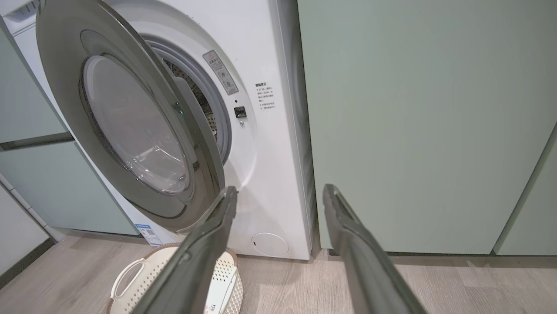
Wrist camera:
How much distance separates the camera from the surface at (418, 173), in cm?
Close to 40.8 centimeters.
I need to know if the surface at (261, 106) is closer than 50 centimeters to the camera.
yes
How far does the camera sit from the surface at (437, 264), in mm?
570 millimeters.
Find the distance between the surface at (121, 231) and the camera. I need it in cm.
I'd say 76.9 centimeters.
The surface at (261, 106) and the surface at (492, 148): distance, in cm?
About 41.5 centimeters apart.
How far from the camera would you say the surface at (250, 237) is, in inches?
Its depth is about 24.0 inches.
